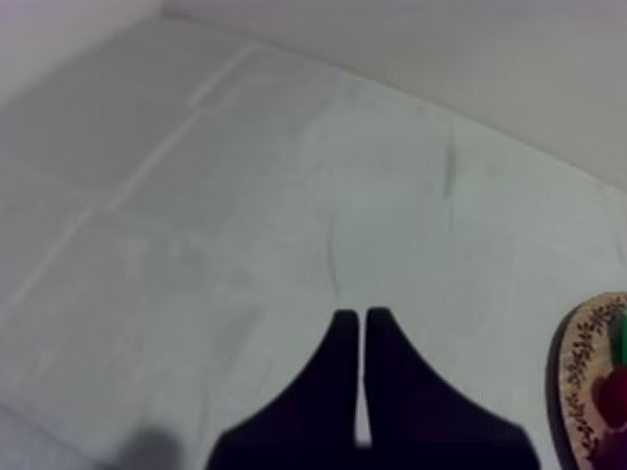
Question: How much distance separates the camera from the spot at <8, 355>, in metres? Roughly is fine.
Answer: 0.28

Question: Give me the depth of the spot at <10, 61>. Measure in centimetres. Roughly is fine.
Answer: 44

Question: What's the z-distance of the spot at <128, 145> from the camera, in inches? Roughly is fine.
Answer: 18

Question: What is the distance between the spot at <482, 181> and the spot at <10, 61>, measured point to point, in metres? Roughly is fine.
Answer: 0.56

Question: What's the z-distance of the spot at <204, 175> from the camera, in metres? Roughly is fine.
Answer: 0.44

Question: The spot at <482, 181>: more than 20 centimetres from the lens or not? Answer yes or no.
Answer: Yes.

